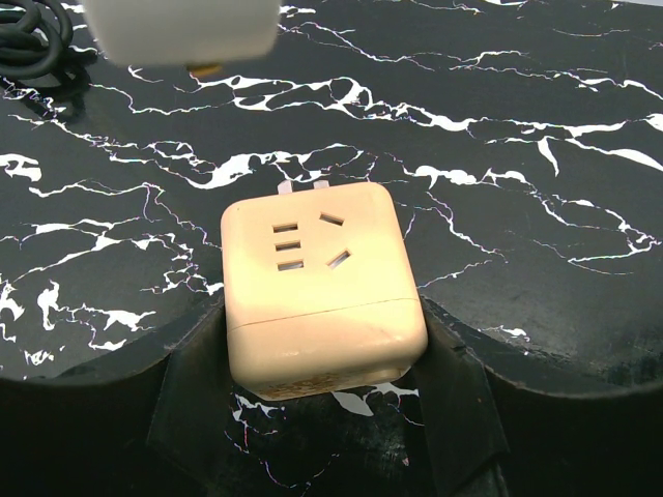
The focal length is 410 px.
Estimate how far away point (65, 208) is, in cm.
20.4
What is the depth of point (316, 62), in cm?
23.7
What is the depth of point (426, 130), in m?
0.21
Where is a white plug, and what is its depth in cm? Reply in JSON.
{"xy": [137, 31], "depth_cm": 26.0}
